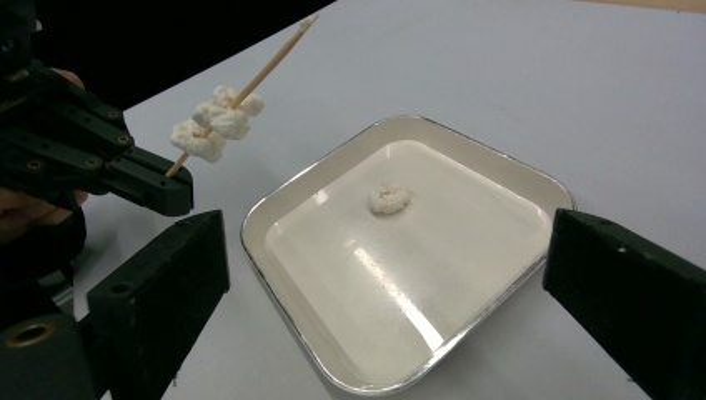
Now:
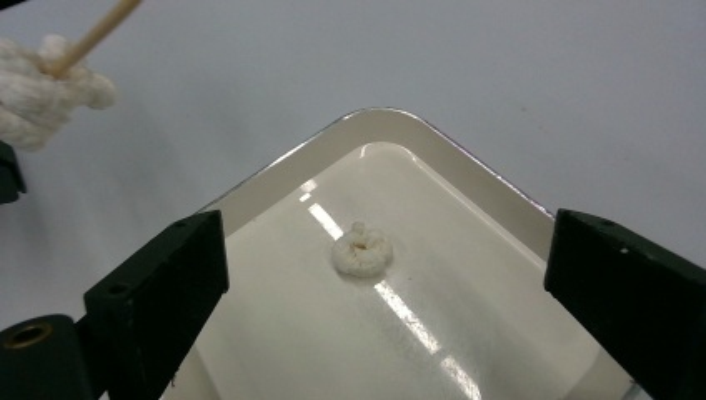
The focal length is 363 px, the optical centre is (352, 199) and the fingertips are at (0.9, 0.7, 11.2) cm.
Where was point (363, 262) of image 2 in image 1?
[388, 200]
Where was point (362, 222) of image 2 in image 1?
[387, 180]
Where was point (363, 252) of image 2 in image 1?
[388, 196]
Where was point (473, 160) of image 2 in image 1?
[469, 141]
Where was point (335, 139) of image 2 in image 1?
[369, 139]
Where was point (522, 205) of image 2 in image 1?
[508, 165]
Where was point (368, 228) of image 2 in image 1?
[392, 183]
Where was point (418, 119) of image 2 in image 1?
[427, 120]
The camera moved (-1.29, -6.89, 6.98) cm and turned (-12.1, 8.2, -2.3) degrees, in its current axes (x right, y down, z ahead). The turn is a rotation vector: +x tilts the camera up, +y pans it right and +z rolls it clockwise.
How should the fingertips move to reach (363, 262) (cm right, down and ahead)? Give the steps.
In image 1: (388, 200)
Lens distortion: small
With the camera's turn undone = (388, 200) rotated by (12.1, -8.2, 2.3) degrees = (337, 123)
Disparity in y = 123 − 262 = -139 px
Pixels from centre = 123 − 199 = -76 px
Depth = (focal length × move down − pixels from centre × move ahead) / disparity = (363 × (-6.89) − (-76) × 6.98) / (-139) = (-2501.07 − (-530.48)) / (-139) = -1970.59 / (-139) = 14.2 cm
Right of the camera = (x − centre x) × depth / focal length = (363 − 352) × 14.2 / 363 = 0.4 cm
Down from the camera = (y − centre y) × depth / focal length = (262 − 199) × 14.2 / 363 = 2.5 cm
From the fingertips = (right, down, depth) − fingertips = (0.4, 2.5, 14.2) − (0.9, 0.7, 11.2) = (-0.5, 1.8, 3.0) cm
Is that point where the fingertips would close? no
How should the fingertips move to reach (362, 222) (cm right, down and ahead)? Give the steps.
In image 1: (387, 180)
Lens distortion: small
With the camera's turn undone = (387, 180) rotated by (12.1, -8.2, 2.3) degrees = (337, 102)
Disparity in y = 102 − 222 = -120 px
Pixels from centre = 102 − 199 = -97 px
Depth = (focal length × move down − pixels from centre × move ahead) / disparity = (363 × (-6.89) − (-97) × 6.98) / (-120) = (-2501.07 − (-677.06)) / (-120) = -1824.01 / (-120) = 15.2 cm
Right of the camera = (x − centre x) × depth / focal length = (362 − 352) × 15.2 / 363 = 0.4 cm
Down from the camera = (y − centre y) × depth / focal length = (222 − 199) × 15.2 / 363 = 1.0 cm
From the fingertips = (right, down, depth) − fingertips = (0.4, 1.0, 15.2) − (0.9, 0.7, 11.2) = (-0.5, 0.3, 4.0) cm
Is that point where the fingertips would close? no
